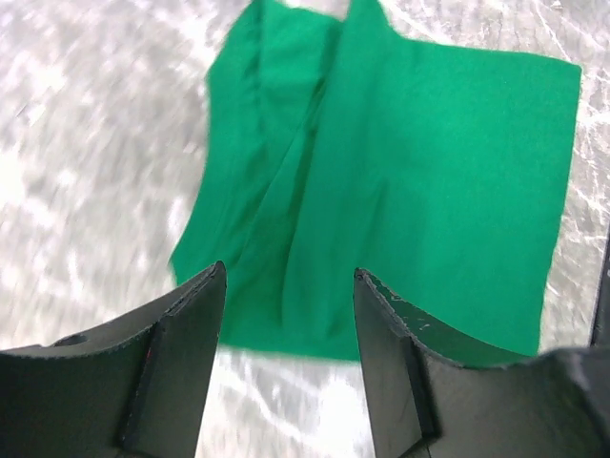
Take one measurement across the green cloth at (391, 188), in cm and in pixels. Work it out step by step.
Real span ≈ 23.6 cm
Edge pixels: (208, 156), (559, 219)
Span in the image = √((559 - 208)² + (219 - 156)²) = 357 px
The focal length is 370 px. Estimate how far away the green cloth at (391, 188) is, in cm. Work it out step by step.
Depth = focal length × real span / span in the image = 370 × 23.6 / 357 = 24.5 cm
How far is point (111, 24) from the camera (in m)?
0.250
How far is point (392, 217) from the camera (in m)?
0.229
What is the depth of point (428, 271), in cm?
22.8
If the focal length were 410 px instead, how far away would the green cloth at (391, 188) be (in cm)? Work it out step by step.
Depth = focal length × real span / span in the image = 410 × 23.6 / 357 = 27.1 cm
